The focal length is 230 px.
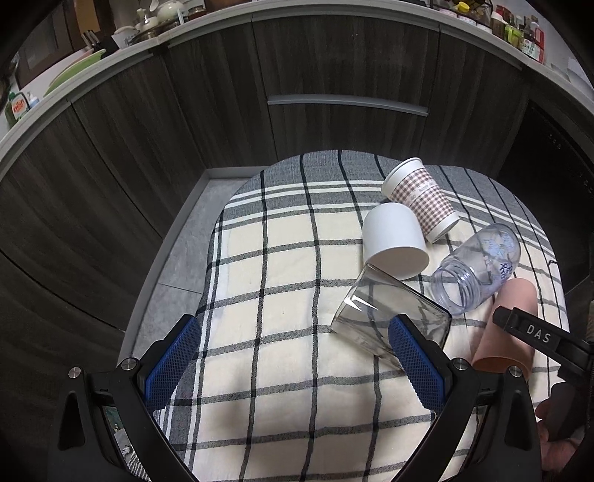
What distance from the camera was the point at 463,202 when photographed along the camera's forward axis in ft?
0.955

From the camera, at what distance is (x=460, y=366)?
0.060 m

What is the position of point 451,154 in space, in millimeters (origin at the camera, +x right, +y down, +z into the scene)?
(659, -410, 730)

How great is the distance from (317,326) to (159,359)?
0.572 feet

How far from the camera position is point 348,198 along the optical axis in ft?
1.030

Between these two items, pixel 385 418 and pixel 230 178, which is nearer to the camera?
pixel 385 418

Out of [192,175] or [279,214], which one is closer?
[279,214]

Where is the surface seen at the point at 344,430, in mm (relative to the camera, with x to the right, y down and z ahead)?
(47, 167, 162)

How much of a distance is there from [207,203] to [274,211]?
870mm

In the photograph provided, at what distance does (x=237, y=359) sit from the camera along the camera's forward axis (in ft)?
0.686

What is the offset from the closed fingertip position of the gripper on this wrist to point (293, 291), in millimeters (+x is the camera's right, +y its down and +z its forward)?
(-2, 8, 115)

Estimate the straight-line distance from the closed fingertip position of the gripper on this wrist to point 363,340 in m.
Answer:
0.082

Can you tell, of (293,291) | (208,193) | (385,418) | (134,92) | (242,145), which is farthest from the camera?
(208,193)

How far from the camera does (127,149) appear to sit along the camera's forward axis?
21.94 inches

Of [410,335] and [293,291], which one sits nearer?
[410,335]

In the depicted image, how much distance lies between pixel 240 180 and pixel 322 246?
3.192 feet

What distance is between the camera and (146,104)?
56.7 centimetres

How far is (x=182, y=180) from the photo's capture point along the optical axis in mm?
906

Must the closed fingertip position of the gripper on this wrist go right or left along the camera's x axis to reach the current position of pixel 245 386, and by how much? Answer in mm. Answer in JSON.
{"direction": "left", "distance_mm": 48}

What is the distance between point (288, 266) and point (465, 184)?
1.131 ft

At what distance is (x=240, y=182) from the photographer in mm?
1108

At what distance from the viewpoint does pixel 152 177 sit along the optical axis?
71.5cm

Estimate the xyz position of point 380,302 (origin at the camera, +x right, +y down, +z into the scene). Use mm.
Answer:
(66, 39, 166)

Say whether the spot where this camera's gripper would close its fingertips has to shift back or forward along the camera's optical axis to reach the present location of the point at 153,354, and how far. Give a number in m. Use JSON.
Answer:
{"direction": "back", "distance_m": 0.061}

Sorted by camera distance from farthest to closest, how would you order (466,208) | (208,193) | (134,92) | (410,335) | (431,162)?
(208,193) > (431,162) > (134,92) > (466,208) > (410,335)

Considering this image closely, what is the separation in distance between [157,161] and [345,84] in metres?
0.750

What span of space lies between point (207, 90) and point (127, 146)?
1.253ft
